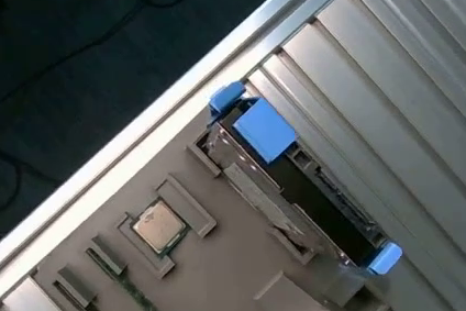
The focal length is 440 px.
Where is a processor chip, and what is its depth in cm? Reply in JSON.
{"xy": [158, 226], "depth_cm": 35.1}
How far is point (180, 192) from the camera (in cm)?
35.1
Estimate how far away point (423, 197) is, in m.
0.374
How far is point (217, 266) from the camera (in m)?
0.361
